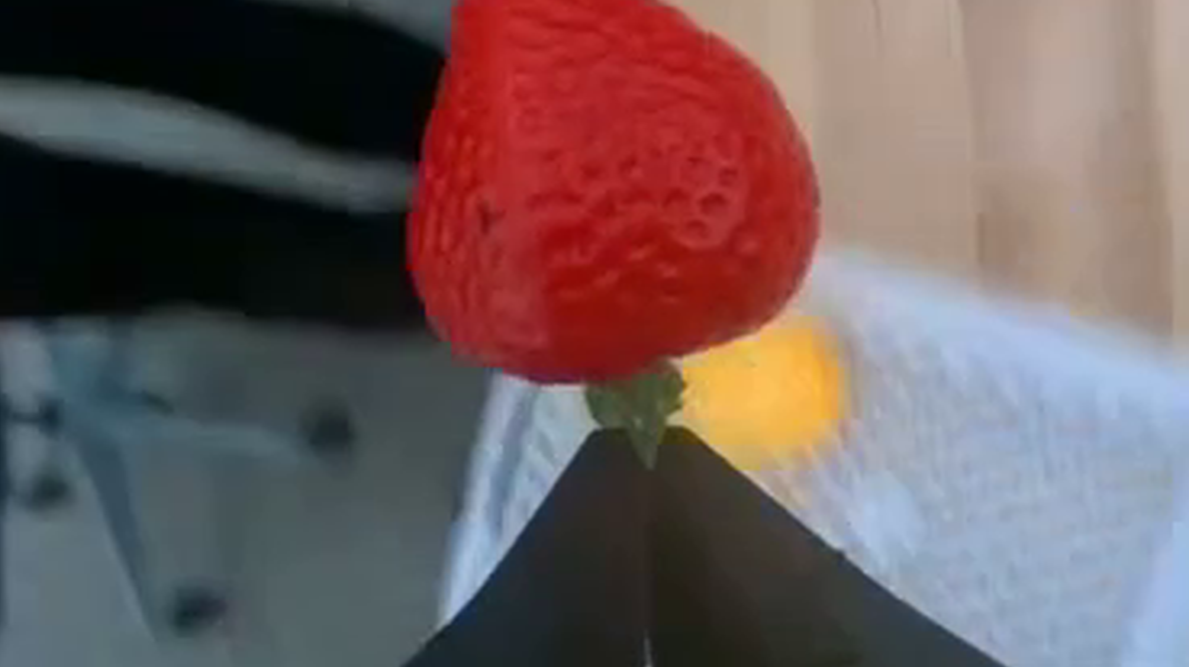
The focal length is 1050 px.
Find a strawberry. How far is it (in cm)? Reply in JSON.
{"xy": [607, 162], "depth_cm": 8.5}
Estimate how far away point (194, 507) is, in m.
1.429
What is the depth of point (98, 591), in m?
1.493
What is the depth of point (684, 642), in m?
0.080
